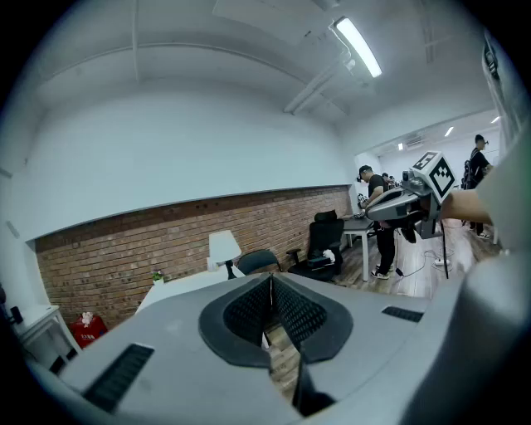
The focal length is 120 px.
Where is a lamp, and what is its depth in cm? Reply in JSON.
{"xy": [224, 248], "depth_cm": 73.0}
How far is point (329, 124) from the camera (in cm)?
256.4
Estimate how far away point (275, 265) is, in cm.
146.9
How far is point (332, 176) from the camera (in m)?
2.161
